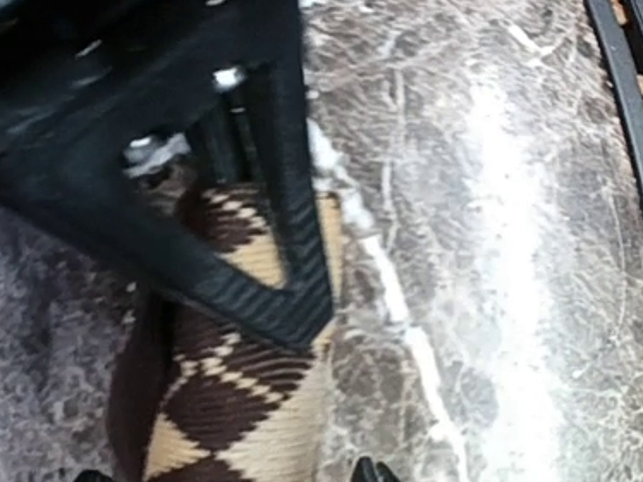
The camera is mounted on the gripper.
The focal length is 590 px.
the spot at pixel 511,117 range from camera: 167 mm
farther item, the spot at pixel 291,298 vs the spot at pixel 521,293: the spot at pixel 521,293
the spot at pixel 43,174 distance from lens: 80 mm
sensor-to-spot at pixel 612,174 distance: 162 mm
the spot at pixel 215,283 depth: 113 mm
